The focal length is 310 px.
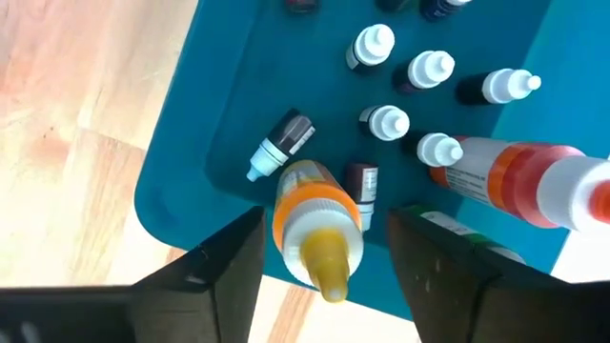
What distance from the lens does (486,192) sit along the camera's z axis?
14.2 centimetres

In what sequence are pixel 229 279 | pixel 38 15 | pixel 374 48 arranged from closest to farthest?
pixel 229 279 → pixel 374 48 → pixel 38 15

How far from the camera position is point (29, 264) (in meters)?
0.192

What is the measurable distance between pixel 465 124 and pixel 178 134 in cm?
16.9

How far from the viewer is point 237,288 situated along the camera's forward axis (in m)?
0.073

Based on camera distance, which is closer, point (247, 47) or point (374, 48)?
point (374, 48)

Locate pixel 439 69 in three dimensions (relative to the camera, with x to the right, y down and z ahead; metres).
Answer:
(0.066, -0.049, 0.147)

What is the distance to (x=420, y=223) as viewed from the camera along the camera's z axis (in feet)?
0.292

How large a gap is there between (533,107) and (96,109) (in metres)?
0.258

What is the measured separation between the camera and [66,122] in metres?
0.181

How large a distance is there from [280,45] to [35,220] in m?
0.184

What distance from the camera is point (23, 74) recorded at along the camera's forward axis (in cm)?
17.6

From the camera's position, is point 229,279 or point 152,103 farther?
point 152,103

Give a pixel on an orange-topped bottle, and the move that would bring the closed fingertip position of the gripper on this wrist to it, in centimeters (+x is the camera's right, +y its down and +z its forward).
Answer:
(318, 226), offset (-0.5, -0.1, -1.0)

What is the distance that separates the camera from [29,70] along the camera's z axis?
0.176 metres

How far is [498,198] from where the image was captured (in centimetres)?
13.5

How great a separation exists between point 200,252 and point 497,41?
209 mm

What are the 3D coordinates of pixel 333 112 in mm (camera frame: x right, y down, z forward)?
(19, -35, 188)
